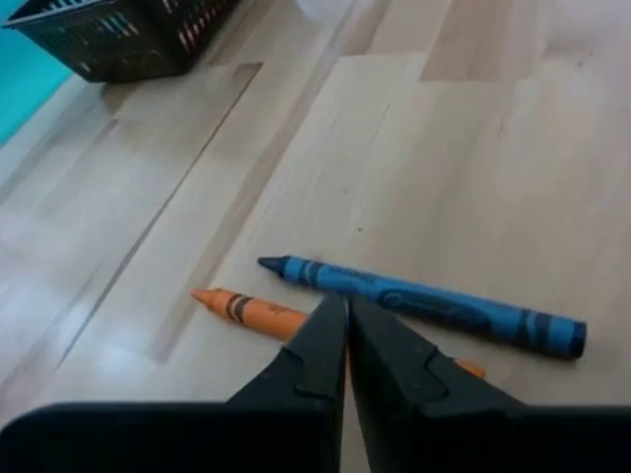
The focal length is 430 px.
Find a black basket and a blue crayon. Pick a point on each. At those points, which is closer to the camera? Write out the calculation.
Black basket: pixel (122, 40), depth ≈ 22.7 cm
Blue crayon: pixel (548, 334), depth ≈ 9.6 cm
Compare the depths: 9.6 < 22.7
Answer: blue crayon
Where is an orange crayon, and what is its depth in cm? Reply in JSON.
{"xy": [271, 319], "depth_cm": 12.3}
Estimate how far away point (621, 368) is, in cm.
9.2
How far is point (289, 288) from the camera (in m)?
0.135
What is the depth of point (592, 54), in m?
0.147
